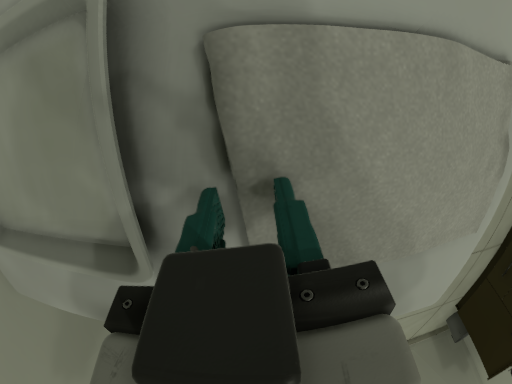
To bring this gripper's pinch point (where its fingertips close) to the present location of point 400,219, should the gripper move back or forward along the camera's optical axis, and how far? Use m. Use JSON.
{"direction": "forward", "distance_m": 0.035}

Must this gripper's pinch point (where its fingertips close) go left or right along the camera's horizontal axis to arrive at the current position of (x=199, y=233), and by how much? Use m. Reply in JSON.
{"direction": "left", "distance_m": 0.023}

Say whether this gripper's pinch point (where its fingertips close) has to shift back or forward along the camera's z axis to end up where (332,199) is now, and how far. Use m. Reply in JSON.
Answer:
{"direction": "forward", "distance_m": 0.020}

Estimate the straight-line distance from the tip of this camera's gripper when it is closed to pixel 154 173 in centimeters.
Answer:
8.0

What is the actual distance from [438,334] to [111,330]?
2835 mm

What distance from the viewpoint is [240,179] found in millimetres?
162

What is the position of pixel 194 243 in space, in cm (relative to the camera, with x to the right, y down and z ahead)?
(-2.9, 2.4, 10.5)

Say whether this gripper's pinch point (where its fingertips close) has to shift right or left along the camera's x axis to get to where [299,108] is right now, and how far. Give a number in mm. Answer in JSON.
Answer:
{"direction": "right", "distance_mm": 33}

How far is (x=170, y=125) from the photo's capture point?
0.154 metres

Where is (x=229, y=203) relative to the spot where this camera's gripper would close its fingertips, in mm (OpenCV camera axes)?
(-16, 4, 31)

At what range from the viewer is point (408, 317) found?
50.76 inches

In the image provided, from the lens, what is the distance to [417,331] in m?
1.520

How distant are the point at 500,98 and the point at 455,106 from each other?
3.10 inches

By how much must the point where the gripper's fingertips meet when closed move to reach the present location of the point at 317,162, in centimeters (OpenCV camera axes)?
(4.9, -2.6, 0.3)

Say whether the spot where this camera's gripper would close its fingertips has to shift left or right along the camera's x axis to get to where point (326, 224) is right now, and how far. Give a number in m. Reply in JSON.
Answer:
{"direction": "right", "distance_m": 0.065}

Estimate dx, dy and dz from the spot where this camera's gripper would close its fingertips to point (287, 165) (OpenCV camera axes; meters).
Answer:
(0.027, -0.024, 0.004)

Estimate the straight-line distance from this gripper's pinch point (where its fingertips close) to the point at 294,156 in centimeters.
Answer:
4.4

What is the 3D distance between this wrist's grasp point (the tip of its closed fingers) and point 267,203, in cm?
2.3

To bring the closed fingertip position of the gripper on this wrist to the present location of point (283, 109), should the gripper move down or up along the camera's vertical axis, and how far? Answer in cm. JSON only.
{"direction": "up", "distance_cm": 5.8}
